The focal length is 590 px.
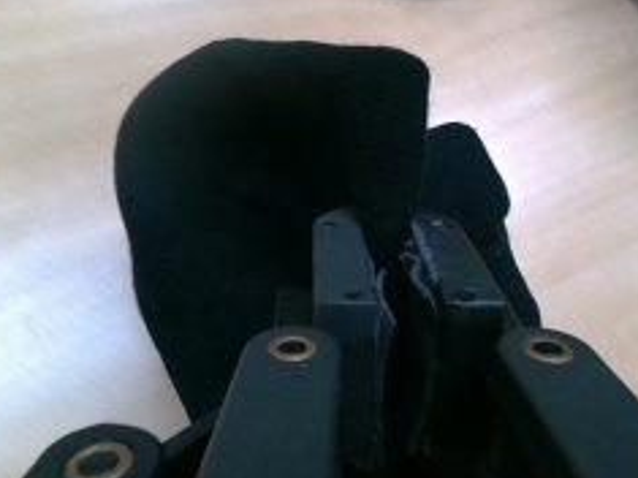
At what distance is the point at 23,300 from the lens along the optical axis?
0.562 feet

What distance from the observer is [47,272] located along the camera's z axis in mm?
175

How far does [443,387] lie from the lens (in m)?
0.083

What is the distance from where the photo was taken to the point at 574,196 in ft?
0.754

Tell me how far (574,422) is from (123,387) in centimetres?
13.9

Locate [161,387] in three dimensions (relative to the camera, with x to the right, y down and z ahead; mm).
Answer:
(-46, 43, 172)

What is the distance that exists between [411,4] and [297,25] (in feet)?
0.169

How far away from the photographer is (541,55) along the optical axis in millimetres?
251

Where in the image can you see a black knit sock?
[278, 180]

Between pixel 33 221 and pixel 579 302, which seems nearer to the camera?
pixel 33 221

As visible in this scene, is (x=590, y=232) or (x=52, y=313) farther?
(x=590, y=232)

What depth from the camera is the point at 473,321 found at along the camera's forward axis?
80 mm

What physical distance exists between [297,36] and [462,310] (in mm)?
171

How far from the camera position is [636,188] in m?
0.239

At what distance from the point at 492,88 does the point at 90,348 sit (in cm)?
17.9

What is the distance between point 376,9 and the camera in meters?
0.238

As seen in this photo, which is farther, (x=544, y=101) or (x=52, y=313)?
(x=544, y=101)

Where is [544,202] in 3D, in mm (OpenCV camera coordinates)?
(87, -14, 226)
